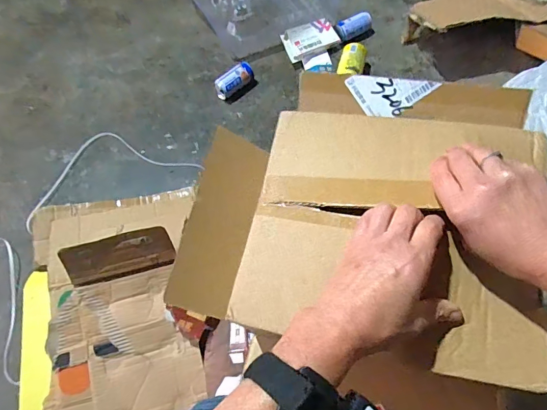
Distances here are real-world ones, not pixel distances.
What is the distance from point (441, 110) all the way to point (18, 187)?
0.93m

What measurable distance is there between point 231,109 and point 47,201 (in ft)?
1.61

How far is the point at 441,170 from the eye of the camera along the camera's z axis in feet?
1.16

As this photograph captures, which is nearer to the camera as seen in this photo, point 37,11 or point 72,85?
point 72,85

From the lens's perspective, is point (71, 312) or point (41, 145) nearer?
point (71, 312)

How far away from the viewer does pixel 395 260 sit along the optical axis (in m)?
0.30

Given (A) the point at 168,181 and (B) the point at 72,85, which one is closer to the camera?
(A) the point at 168,181

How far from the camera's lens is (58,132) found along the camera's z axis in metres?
1.03

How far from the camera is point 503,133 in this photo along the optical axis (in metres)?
0.41

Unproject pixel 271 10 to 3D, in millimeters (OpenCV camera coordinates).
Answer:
(-6, -596, 1237)

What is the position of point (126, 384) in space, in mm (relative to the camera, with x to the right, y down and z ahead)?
(-253, 309, 693)

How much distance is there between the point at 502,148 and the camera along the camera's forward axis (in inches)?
15.61

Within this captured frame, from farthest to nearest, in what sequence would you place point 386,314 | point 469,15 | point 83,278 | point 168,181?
point 469,15
point 168,181
point 83,278
point 386,314

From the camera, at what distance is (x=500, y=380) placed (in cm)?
31.9

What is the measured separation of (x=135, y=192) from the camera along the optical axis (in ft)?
3.04

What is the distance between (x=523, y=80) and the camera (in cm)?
102.2

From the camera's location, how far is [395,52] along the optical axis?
115.0 centimetres

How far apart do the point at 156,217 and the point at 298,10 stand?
0.79 meters

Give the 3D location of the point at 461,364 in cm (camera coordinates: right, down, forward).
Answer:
(15.5, 13.1, 32.9)

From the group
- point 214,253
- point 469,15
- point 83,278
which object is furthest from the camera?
point 469,15

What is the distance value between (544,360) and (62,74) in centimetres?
121.1

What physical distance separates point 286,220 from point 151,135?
72.9cm

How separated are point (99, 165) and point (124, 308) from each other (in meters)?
0.41
